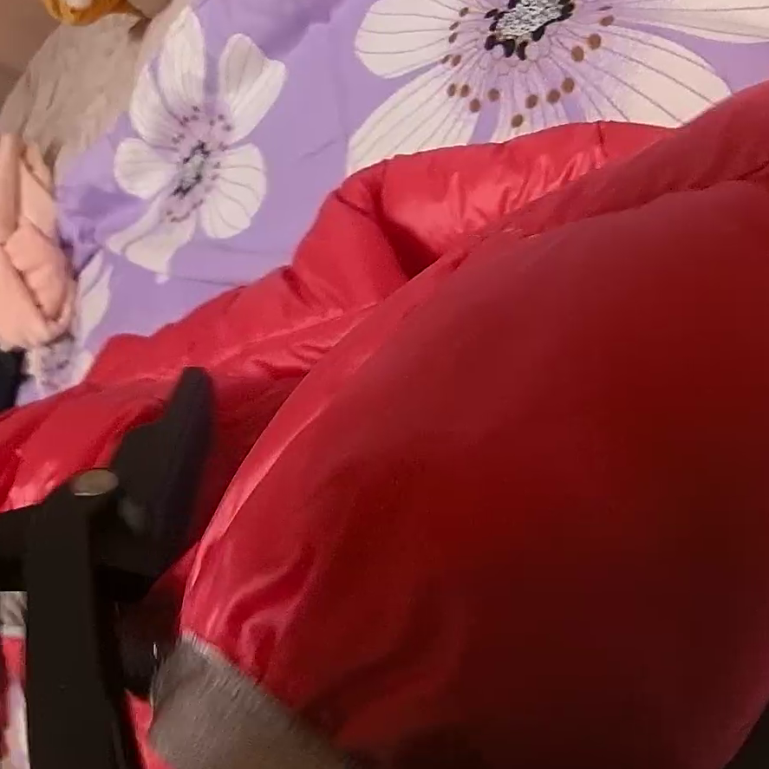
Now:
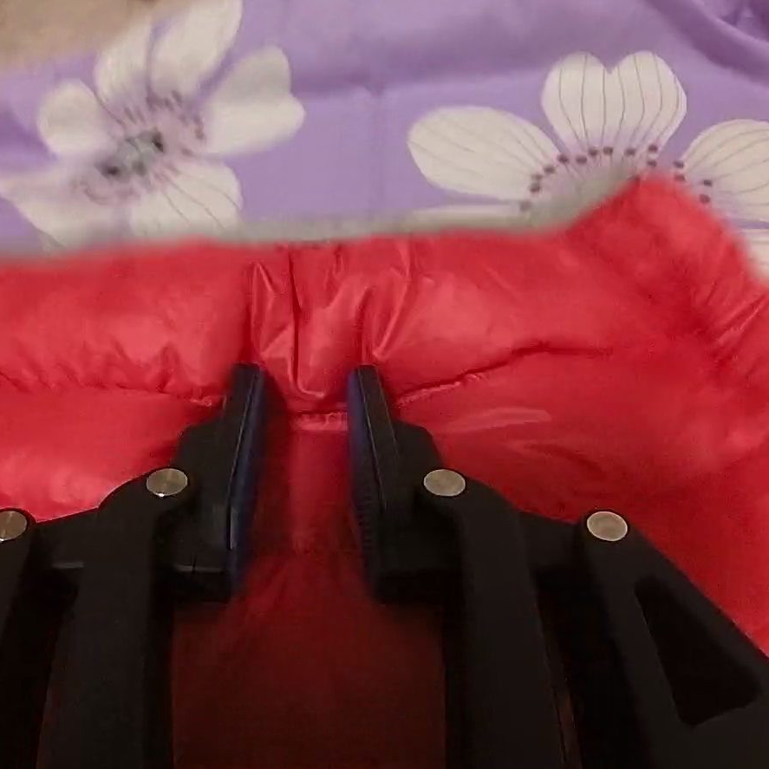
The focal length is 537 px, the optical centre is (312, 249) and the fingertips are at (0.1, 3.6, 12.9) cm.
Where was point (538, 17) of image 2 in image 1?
out of view
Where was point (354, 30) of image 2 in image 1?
out of view
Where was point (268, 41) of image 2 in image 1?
[226, 31]
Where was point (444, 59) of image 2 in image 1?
out of view
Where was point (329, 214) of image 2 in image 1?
[322, 145]
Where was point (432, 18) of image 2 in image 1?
out of view
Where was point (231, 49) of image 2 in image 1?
[208, 52]
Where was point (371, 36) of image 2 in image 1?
out of view
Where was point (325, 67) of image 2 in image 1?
[276, 24]
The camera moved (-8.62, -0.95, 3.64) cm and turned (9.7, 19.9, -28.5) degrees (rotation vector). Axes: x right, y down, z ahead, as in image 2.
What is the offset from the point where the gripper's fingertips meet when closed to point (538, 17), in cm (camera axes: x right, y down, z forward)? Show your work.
In image 1: out of view, so can't triangulate
Depth by eye ≈ 27.0 cm
Right of the camera ≈ 13.1 cm
Down from the camera ≈ -13.4 cm
Offset = (right, down, depth) - fingertips = (13.1, -13.4, 27.0) - (0.1, 3.6, 12.9) = (13.0, -17.0, 14.1) cm
Is that point where the fingertips would close? no
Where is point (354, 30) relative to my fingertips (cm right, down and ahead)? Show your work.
In image 1: out of view, so can't triangulate
Depth by eye ≈ 30.3 cm
Right of the camera ≈ 2.5 cm
Down from the camera ≈ -13.1 cm
Offset = (right, down, depth) - fingertips = (2.5, -13.1, 30.3) - (0.1, 3.6, 12.9) = (2.4, -16.7, 17.4) cm
Is that point where the fingertips would close? no
